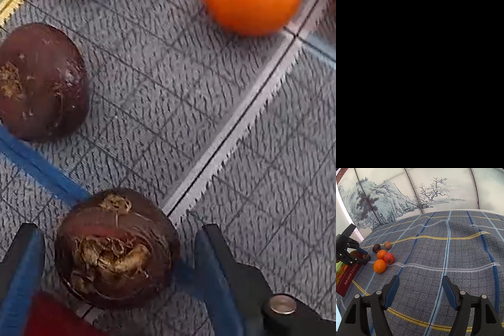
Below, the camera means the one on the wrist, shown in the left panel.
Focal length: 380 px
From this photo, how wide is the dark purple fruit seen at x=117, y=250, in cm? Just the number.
3.9

